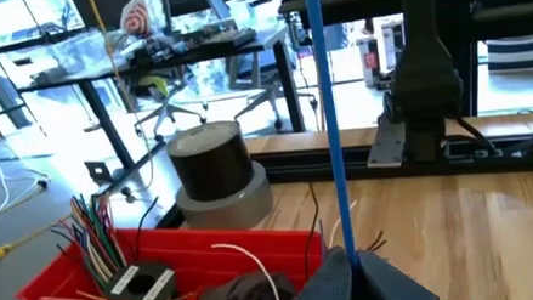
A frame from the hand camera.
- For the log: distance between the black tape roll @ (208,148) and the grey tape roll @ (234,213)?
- approximately 3.1 inches
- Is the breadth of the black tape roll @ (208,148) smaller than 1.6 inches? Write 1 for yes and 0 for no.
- 0
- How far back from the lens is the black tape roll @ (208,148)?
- approximately 17.3 inches
